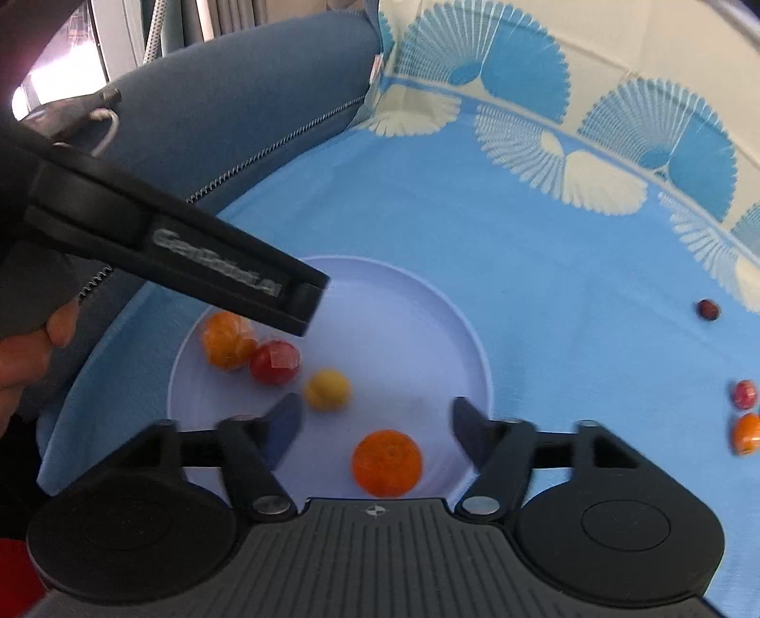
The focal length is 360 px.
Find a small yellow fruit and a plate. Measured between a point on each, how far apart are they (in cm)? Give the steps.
Small yellow fruit: at (328, 389), depth ≈ 20.8 cm
Plate: at (407, 351), depth ≈ 23.5 cm
Gap in the image plane ≈ 5.4 cm
Depth gap = 23.5 - 20.8 = 2.7 cm
Distance = sqrt(gap in the image plane^2 + depth gap^2) = sqrt(5.4^2 + 2.7^2) = 6.0 cm
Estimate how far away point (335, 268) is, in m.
0.26
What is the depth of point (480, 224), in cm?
32.8
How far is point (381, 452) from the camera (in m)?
0.17
